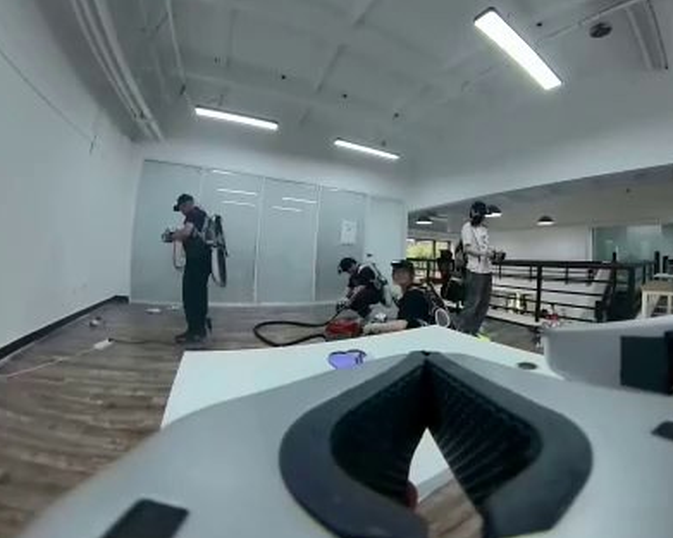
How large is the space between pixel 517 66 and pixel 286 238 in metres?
4.691

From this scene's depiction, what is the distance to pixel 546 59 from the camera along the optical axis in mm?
1767

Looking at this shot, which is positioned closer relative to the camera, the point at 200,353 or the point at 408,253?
the point at 200,353

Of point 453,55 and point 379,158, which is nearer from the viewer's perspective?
point 453,55

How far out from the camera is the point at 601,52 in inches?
49.69

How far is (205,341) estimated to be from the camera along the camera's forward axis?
291.1 centimetres

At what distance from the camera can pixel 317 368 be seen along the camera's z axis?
0.693 m

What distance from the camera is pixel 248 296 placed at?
15.816 ft

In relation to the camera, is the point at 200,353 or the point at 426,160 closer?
the point at 200,353

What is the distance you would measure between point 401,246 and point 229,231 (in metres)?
3.525

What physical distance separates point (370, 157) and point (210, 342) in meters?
4.565

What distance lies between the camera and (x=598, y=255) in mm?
4405

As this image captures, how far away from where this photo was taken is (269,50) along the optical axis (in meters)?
2.996

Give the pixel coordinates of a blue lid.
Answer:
(348, 356)

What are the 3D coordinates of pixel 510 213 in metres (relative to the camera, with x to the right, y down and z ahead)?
(4.696, -1.450, 5.911)

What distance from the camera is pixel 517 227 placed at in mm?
5786

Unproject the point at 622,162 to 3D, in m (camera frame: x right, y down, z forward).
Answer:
(3.127, -1.142, 1.594)

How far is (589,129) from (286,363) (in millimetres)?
3895
